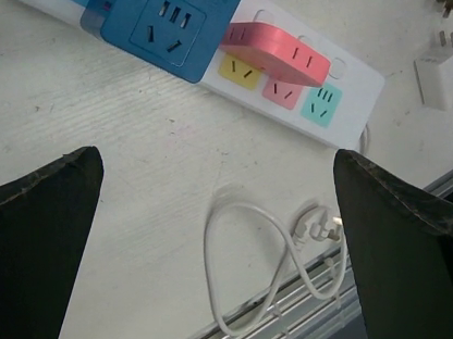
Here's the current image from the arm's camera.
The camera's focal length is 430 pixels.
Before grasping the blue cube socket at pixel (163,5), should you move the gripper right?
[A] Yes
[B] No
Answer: B
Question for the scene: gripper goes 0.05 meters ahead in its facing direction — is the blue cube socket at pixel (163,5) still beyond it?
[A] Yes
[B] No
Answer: A
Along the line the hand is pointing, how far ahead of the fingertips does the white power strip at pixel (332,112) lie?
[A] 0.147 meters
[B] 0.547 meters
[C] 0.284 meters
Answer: A
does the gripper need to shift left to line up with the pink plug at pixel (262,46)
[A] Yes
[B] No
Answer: B
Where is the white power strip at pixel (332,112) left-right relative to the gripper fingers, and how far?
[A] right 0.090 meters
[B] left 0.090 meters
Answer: A
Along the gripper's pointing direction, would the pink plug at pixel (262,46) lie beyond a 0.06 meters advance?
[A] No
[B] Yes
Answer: B
